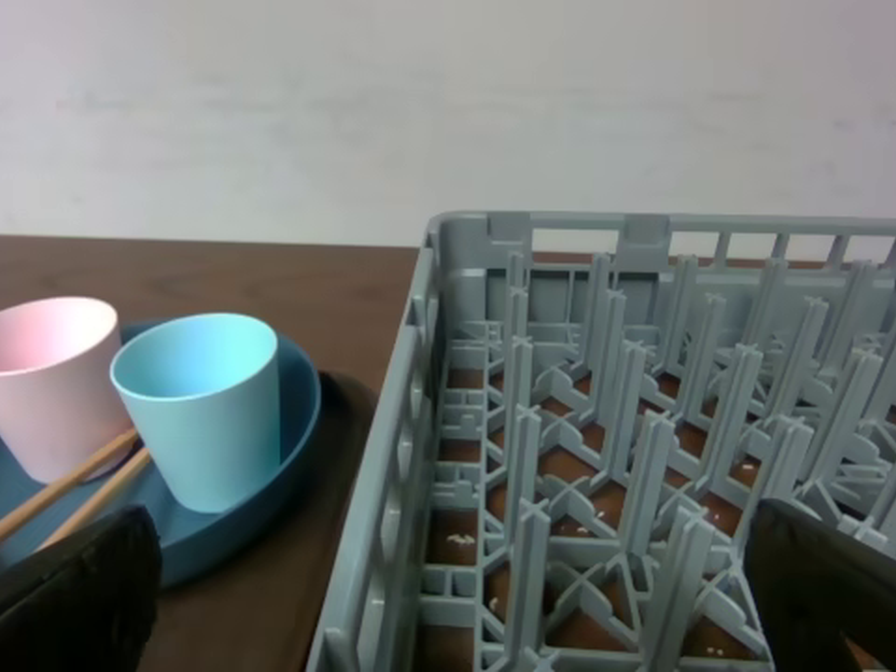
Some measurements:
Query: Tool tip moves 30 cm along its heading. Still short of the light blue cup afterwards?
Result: no
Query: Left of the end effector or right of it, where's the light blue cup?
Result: left
